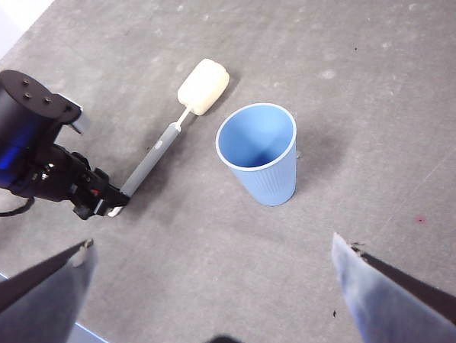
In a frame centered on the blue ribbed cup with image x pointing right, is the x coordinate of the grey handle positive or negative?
negative
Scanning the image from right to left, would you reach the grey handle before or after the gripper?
after
